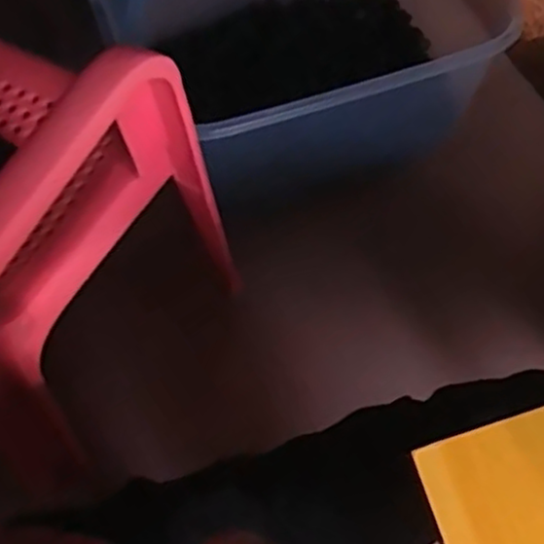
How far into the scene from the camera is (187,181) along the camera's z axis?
696 mm

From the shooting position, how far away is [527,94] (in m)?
1.005

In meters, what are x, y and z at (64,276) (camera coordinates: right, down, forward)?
(-0.173, 0.004, 0.633)

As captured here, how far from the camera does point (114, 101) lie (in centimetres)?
46.7

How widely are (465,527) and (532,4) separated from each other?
1.010 metres

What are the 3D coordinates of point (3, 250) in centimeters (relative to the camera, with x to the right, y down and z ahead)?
(-15.2, -1.2, 43.2)

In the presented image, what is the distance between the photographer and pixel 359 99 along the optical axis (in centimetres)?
77.5

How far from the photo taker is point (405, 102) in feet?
2.661

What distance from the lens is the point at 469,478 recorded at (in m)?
0.361

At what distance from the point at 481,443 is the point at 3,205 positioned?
0.300 metres

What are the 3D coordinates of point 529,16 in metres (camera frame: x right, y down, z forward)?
(0.417, -0.414, 1.125)

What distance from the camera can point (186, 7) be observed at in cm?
103.3

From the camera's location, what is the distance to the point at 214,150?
2.501ft

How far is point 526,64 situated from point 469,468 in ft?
3.059

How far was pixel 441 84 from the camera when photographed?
0.800m

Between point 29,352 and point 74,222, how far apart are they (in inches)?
4.58
